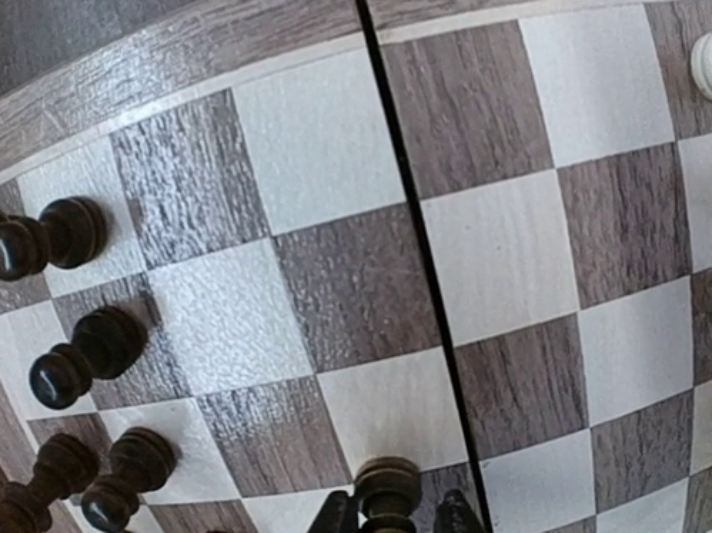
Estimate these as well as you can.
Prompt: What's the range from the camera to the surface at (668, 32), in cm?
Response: 7.9 cm

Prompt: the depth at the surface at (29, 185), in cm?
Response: 9.6 cm

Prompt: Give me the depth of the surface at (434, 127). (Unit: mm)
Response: 88 mm

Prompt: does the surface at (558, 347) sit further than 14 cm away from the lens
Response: No

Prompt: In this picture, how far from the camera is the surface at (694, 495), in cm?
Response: 10.5 cm

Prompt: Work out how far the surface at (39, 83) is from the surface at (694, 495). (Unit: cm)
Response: 20.3 cm

